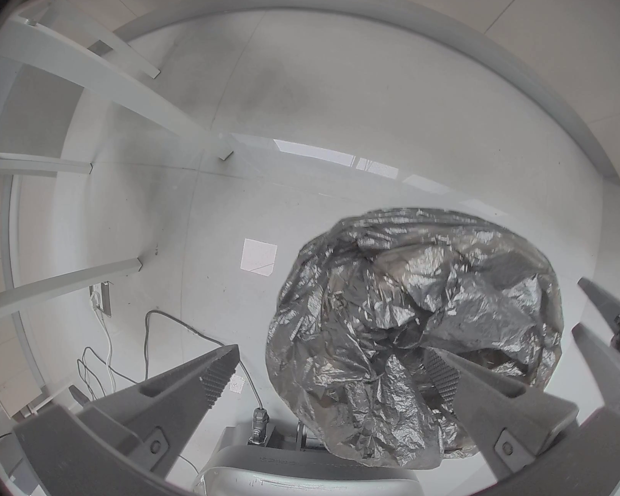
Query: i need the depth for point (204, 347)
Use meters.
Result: 0.394 m or so.
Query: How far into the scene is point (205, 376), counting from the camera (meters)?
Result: Somewhere near 0.065 m.
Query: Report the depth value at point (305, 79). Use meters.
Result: Depth: 0.317 m.
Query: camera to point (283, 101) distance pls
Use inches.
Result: About 12.9 in from the camera.
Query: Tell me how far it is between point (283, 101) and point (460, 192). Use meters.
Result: They're about 0.382 m apart.
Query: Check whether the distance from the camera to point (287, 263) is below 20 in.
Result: yes
